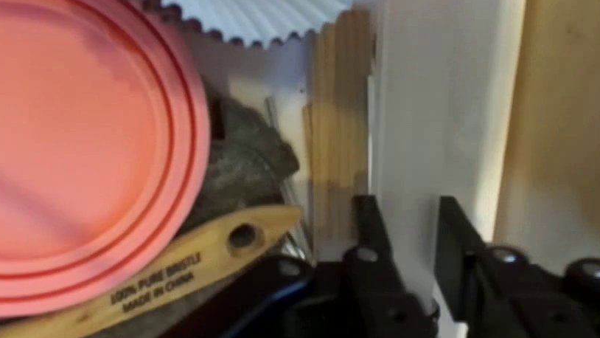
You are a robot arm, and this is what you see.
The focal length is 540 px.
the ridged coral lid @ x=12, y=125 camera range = 5.4 inches.
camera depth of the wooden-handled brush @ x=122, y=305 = 6.1 inches.
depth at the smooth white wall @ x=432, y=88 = 6.1 inches.
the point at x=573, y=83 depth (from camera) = 5.8 inches.
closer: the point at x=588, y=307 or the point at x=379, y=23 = The point at x=588, y=307.
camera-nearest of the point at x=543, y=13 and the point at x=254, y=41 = The point at x=254, y=41.
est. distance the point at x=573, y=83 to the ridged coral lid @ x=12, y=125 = 5.9 inches.
